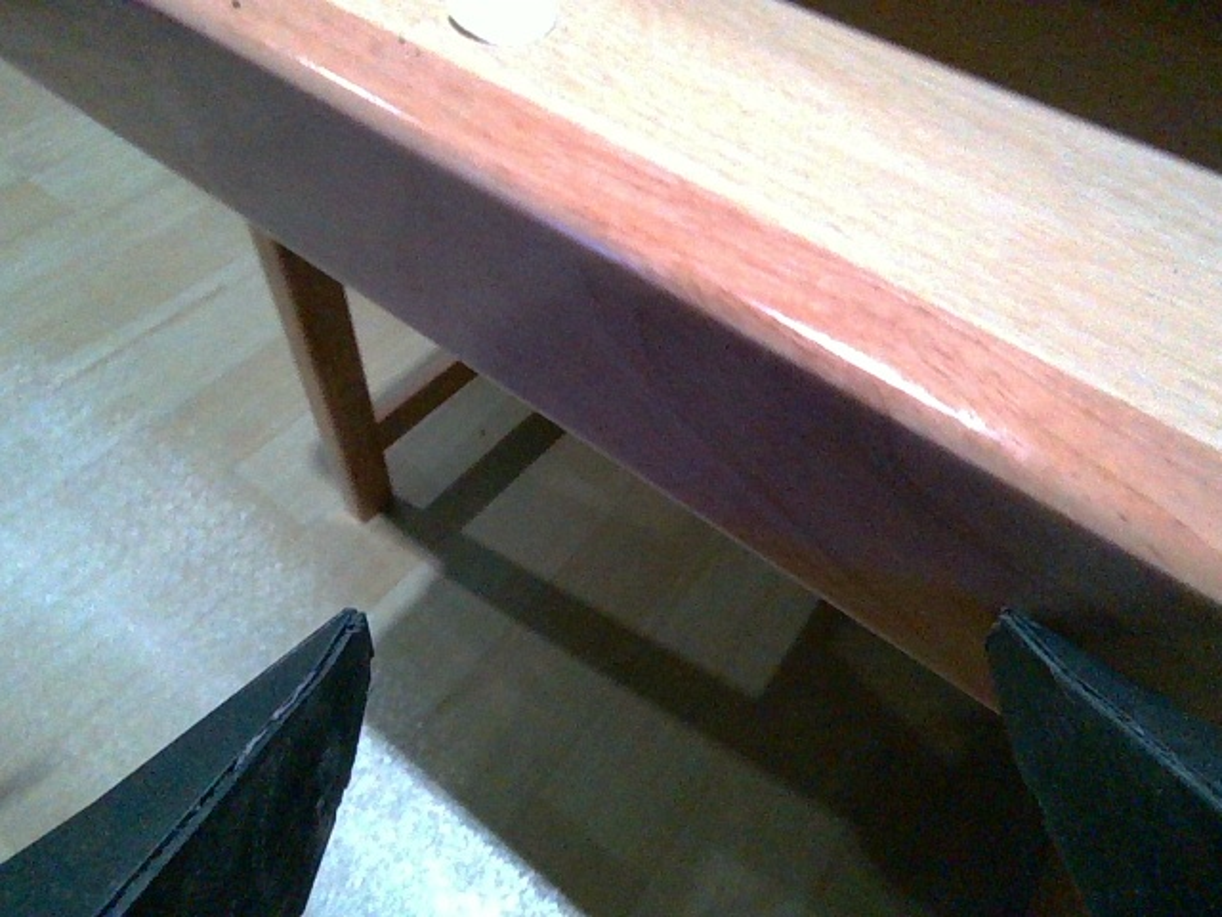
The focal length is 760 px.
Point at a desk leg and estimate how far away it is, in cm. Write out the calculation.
Location: (312, 300)
Opposite edges: (300, 377), (360, 356)
Size in pixels = √((360 − 300)² + (377 − 356)²) = 64 px
Physical size ≈ 5.7 cm
Depth = focal length × physical size ÷ size in pixels = 760 × 5.7 ÷ 64 = 67.7 cm
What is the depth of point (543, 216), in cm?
10.6
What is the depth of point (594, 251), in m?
0.10
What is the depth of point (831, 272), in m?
0.10
